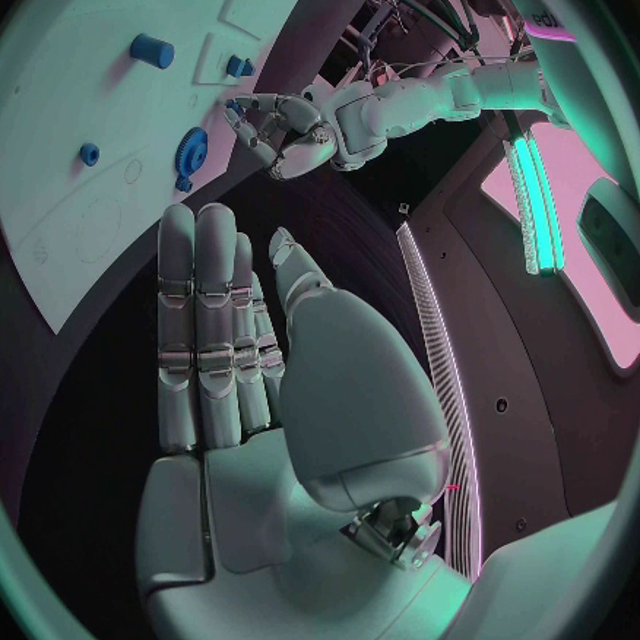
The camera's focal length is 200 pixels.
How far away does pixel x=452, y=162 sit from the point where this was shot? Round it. 240 centimeters
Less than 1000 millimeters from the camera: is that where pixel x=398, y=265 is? no
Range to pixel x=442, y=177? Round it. 250 centimeters
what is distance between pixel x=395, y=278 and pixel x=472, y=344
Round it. 96 centimeters
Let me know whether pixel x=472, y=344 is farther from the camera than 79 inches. no
